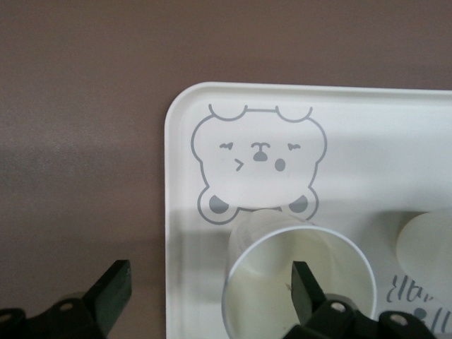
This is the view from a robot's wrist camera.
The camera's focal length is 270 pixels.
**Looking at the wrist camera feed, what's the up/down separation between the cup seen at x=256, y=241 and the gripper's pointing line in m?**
up: 0.031 metres

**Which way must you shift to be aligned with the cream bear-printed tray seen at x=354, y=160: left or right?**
right

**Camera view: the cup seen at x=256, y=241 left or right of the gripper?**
right

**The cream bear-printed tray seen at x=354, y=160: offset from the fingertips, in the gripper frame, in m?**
right: 0.109 metres, up: 0.067 metres, forward: 0.056 metres

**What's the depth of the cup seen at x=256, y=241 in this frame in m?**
approx. 0.134 metres

